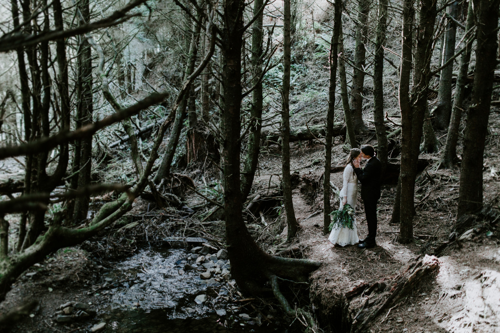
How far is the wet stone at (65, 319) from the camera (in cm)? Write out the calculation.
Opposite edges: (55, 318), (72, 319)
True size ≈ 26.7 cm
Size in the image = √((72 - 55)² + (319 - 318)²) = 17 px
Focal length ≈ 310 px
Depth = focal length × true size / size in the image = 310 × 26.7 / 17 = 486.9 cm
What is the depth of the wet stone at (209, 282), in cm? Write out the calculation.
Opposite edges: (201, 281), (220, 284)
True size ≈ 41.3 cm
Size in the image = √((220 - 201)² + (284 - 281)²) = 19 px
Depth = focal length × true size / size in the image = 310 × 41.3 / 19 = 673.8 cm
